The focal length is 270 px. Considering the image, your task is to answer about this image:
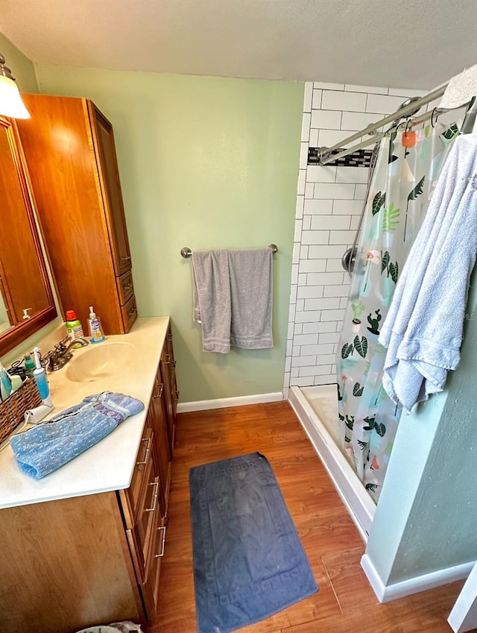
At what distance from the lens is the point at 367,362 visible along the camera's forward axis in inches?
57.4

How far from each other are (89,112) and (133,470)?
1530 millimetres

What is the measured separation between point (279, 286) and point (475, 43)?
5.03 feet

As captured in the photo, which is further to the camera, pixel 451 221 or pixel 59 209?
pixel 59 209

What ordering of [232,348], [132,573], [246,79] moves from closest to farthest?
[132,573] < [246,79] < [232,348]

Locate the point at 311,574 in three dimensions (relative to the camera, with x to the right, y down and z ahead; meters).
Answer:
(0.32, 1.15, 1.22)

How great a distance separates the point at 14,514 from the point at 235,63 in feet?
6.78

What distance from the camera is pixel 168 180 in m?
1.69

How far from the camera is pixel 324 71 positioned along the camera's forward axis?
1528 mm

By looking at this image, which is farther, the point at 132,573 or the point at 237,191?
the point at 237,191

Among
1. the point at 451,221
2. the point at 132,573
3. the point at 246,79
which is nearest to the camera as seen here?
the point at 451,221

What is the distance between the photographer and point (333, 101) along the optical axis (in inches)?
66.7

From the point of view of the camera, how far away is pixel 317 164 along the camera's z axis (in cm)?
181

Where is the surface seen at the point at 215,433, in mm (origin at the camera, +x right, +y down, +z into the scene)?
(-168, 865, 2014)

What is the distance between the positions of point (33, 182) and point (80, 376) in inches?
38.3

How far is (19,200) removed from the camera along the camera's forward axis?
125cm

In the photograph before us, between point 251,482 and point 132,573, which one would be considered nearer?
point 132,573

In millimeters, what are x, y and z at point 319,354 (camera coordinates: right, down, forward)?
(680, 320, 2291)

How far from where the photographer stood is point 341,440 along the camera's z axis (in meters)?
1.84

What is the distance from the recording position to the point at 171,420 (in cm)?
172

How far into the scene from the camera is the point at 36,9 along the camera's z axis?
1044 millimetres

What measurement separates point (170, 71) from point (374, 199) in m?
1.31

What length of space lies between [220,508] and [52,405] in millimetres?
1045
